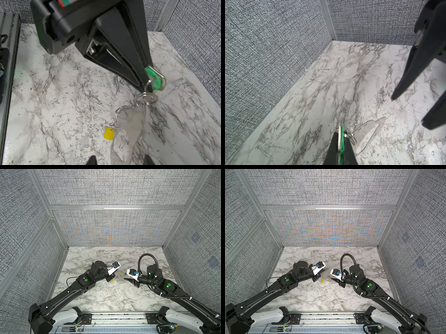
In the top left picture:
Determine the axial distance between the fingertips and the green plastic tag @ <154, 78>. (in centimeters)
around 5.3 centimeters
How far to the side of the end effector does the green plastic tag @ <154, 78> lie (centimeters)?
3.2 centimeters right
